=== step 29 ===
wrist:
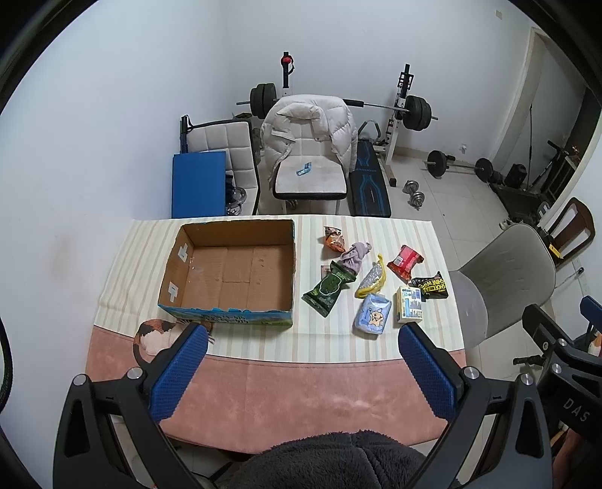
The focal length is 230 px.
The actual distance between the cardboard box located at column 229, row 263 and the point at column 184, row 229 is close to 17.3 centimetres.
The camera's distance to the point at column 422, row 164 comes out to 219.1 centimetres.
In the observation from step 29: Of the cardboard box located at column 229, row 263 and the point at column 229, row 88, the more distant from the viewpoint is the point at column 229, row 88.
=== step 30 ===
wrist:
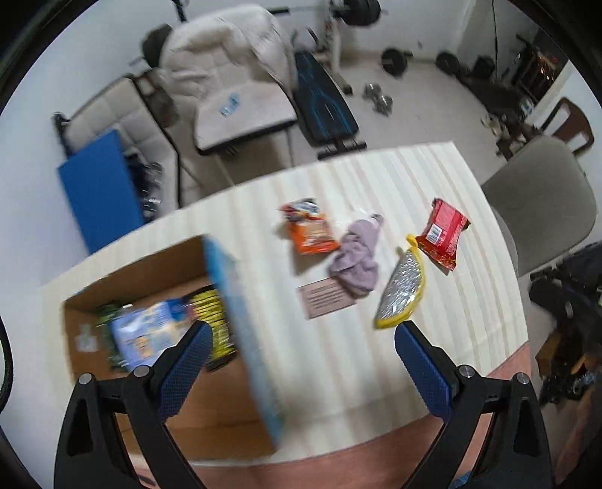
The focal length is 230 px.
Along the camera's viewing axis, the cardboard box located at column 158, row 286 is 31.0 centimetres out.
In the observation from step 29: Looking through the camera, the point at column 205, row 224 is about 60.9 centimetres away.
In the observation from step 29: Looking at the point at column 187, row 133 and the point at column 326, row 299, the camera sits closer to the point at column 326, row 299.
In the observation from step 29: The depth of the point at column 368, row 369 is 50.2 centimetres.
